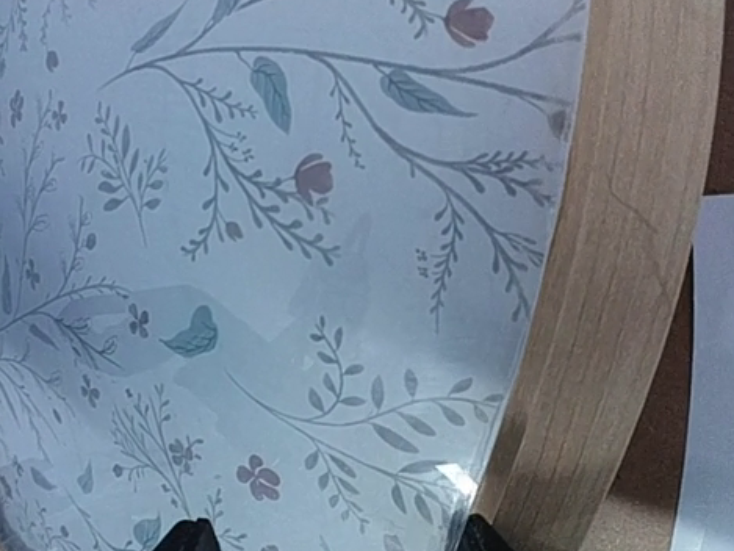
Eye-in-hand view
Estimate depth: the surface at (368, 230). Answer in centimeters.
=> 12.5
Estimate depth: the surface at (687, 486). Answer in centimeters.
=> 9.5
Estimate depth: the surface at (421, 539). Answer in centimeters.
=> 13.0
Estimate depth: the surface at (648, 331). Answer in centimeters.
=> 7.7
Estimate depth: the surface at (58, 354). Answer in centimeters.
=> 20.7
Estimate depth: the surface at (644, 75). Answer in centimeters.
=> 7.1
